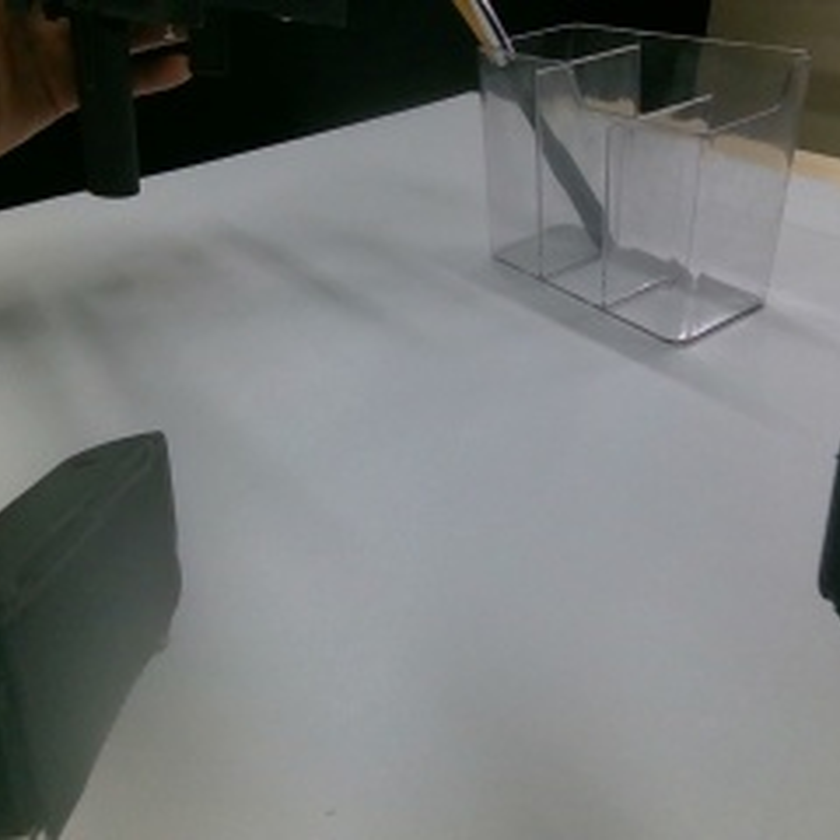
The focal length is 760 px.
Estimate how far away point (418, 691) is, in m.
0.188
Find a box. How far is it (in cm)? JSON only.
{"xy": [645, 173], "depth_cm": 27.9}
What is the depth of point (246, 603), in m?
0.217
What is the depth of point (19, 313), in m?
0.387
